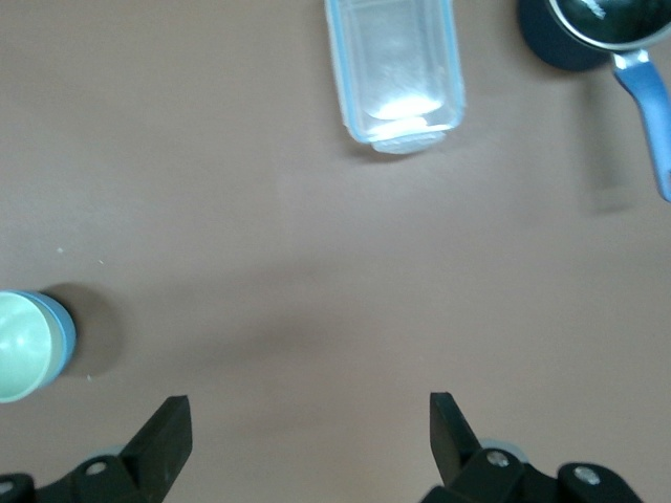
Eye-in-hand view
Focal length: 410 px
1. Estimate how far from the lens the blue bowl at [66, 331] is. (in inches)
About 20.6 in from the camera.
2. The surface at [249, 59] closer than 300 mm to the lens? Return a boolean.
false
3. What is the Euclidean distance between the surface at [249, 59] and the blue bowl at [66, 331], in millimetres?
I'd say 426 mm.
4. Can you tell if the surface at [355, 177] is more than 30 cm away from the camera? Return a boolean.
true
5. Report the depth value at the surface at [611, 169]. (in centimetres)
About 52.7 cm from the camera.
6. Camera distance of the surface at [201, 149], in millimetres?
About 535 mm.
